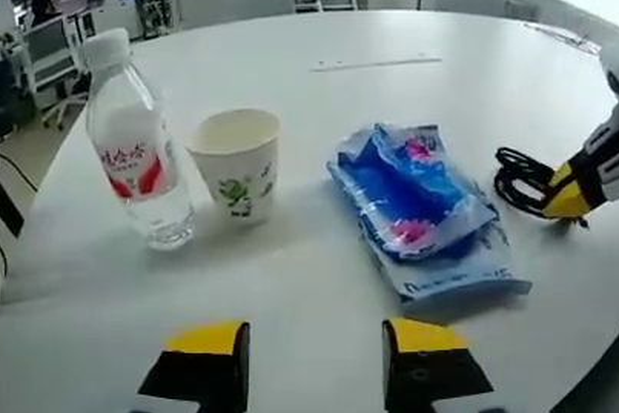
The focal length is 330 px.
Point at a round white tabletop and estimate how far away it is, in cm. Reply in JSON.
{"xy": [461, 92], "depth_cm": 49.3}
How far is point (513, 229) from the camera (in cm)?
25.8
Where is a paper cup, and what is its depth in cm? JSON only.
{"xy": [237, 163], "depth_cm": 22.5}
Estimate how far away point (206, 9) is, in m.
1.02
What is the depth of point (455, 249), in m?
0.23
